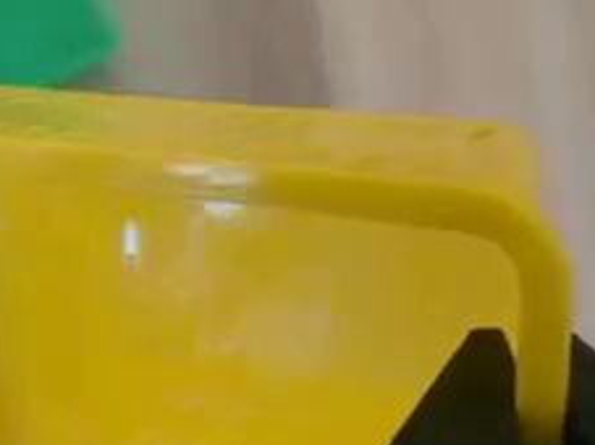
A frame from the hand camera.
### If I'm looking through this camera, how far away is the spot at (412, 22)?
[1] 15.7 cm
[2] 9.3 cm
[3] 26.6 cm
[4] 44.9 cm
[4] 44.9 cm

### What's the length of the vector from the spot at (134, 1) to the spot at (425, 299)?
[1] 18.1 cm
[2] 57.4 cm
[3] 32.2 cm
[3] 32.2 cm

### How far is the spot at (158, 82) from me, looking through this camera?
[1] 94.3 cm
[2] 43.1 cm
[2] 43.1 cm

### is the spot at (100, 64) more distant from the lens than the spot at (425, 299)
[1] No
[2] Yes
[2] Yes

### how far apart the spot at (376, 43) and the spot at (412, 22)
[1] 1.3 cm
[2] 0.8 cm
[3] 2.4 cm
[3] 2.4 cm

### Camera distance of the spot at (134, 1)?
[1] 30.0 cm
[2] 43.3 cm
[2] 43.3 cm

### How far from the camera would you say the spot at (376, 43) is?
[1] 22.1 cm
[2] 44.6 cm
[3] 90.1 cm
[2] 44.6 cm

